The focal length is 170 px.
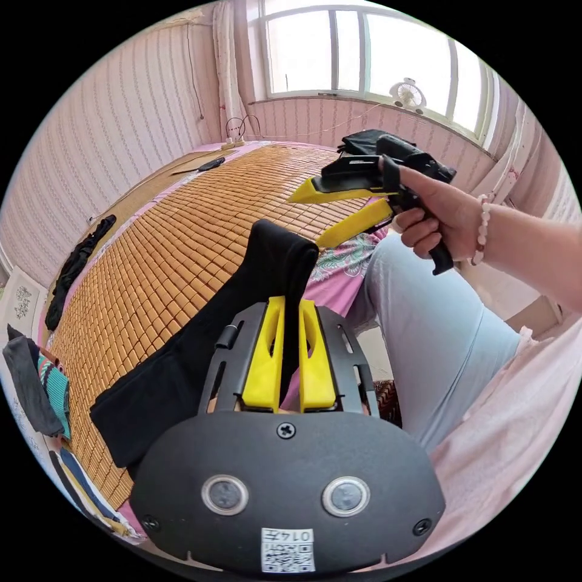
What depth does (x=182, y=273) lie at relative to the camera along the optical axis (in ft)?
1.262

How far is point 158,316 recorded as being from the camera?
1.060ft

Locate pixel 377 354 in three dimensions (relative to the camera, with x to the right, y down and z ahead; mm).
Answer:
(459, 305, 818)

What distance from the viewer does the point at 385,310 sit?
0.295m

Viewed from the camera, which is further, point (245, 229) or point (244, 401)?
point (245, 229)

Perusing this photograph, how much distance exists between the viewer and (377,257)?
1.183 ft

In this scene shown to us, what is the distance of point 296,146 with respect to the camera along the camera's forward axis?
89.1 centimetres

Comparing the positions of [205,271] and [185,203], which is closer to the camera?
[205,271]

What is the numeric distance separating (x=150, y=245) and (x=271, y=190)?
487 mm

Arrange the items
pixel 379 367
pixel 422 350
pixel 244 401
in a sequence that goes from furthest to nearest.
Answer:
1. pixel 379 367
2. pixel 422 350
3. pixel 244 401

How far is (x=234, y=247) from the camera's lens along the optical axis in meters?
0.410

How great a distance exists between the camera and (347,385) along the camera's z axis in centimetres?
6.5

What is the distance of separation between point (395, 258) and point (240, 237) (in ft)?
1.239

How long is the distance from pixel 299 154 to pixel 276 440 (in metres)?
1.131

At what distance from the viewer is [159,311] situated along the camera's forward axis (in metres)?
0.328

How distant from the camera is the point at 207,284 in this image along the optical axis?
1.181 feet

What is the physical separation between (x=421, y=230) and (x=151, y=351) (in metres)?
0.497

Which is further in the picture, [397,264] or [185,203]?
[185,203]

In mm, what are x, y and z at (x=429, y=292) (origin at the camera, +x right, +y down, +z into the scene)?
(224, -8, 226)

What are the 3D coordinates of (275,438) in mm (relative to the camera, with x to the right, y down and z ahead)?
(-5, 45, 43)

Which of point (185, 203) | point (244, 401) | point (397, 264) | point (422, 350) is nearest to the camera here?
point (244, 401)

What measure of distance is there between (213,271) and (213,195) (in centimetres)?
43.0

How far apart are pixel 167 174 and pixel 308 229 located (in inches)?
55.35
